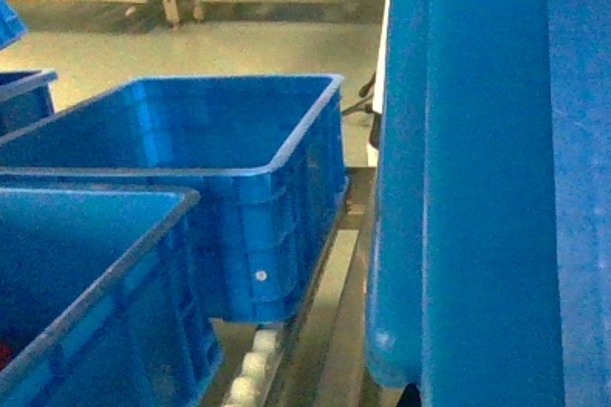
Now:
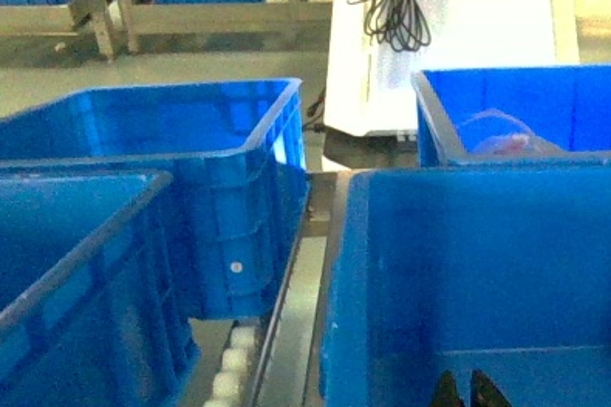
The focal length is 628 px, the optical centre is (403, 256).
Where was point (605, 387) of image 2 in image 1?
out of view
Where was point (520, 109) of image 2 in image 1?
hidden
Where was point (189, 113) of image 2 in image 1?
[236, 105]
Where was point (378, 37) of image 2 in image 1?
hidden
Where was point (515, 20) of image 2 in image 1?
hidden
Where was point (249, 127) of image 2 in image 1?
[292, 121]
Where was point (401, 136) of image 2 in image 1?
hidden
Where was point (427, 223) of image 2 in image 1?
hidden
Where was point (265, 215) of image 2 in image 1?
[291, 227]
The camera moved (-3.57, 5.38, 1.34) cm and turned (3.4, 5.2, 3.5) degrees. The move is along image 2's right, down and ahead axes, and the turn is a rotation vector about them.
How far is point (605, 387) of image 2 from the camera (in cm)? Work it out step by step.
Same point in image 1: out of view, so can't triangulate
Depth ≈ 48.9 cm
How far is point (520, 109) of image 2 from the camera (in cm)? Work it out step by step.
Same point in image 1: hidden, so can't triangulate
Depth ≈ 91.5 cm
